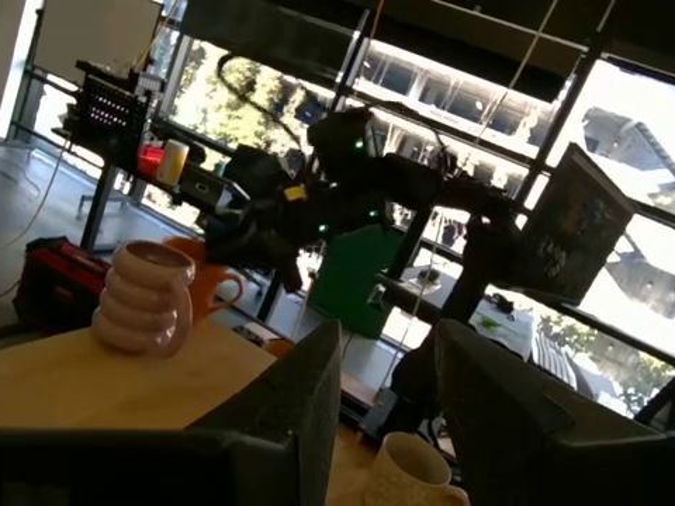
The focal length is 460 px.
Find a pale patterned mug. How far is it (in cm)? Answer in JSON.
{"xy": [141, 323], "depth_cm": 50.0}
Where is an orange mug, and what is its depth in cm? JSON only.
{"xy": [214, 274], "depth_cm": 56.1}
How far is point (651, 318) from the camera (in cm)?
332.3
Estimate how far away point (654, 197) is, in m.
3.214
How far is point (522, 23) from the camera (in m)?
3.231
